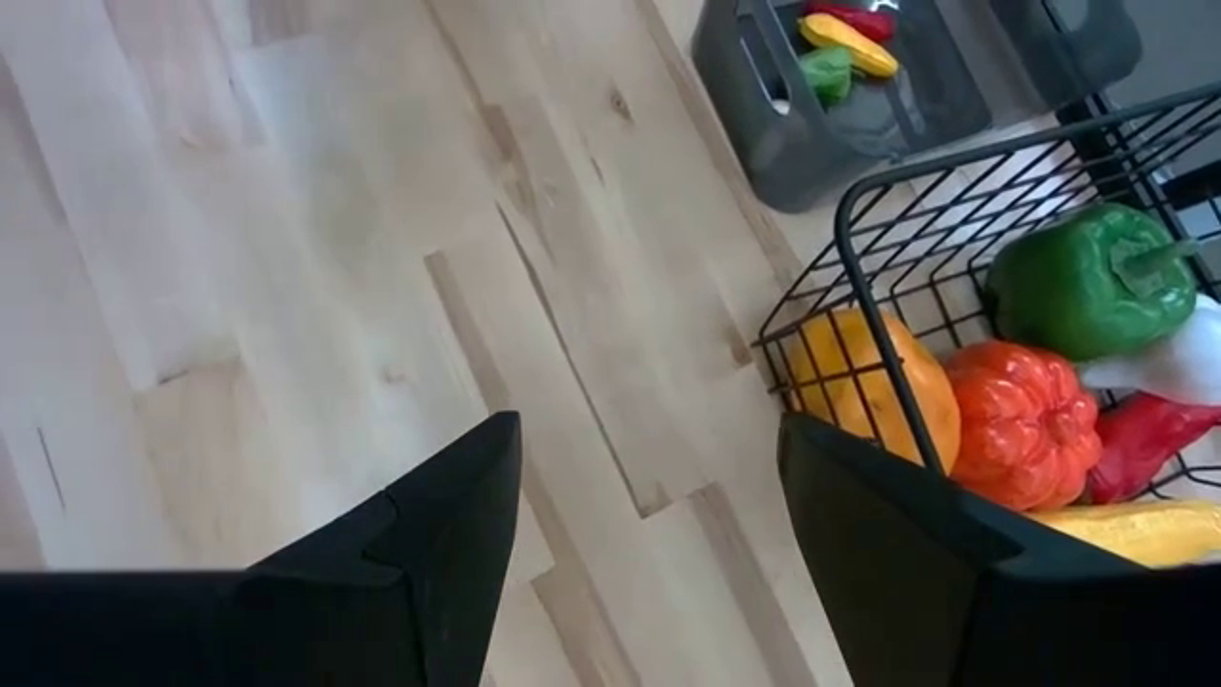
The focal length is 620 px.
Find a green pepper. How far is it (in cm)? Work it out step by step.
Pixel: (1092, 285)
Edges: (1066, 219), (1125, 352)
Apparent span = √((1125 - 1066)² + (352 - 219)²) = 145 px
Physical span ≈ 6.8 cm
Depth = focal length × physical span / apparent span = 620 × 6.8 / 145 = 29.1 cm
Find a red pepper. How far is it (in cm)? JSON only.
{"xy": [1151, 428], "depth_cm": 31.7}
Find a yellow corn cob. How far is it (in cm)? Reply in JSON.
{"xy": [1164, 535], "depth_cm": 28.2}
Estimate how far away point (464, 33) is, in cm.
32.4
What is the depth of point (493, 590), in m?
0.086
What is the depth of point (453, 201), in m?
0.304
